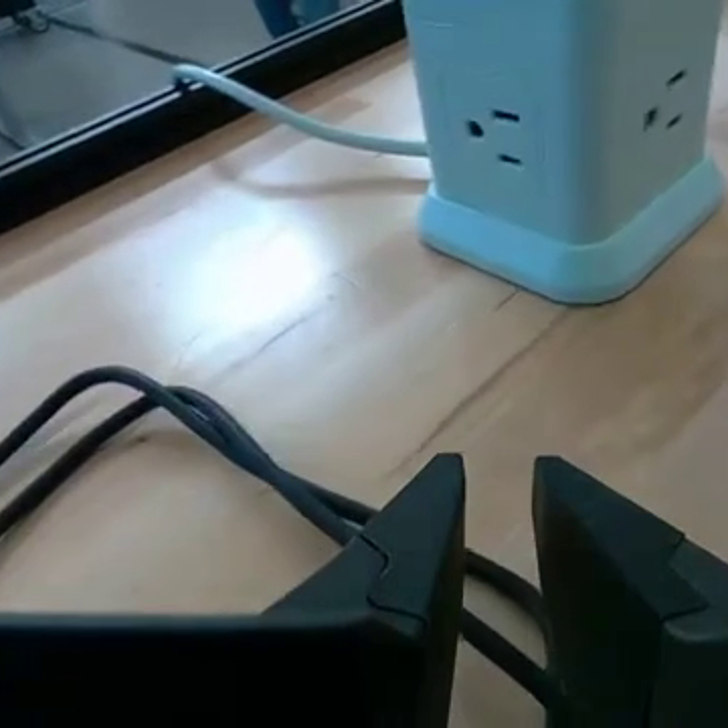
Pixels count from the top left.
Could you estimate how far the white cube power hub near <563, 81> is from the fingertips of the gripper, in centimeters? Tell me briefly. Approximately 10.1 cm.
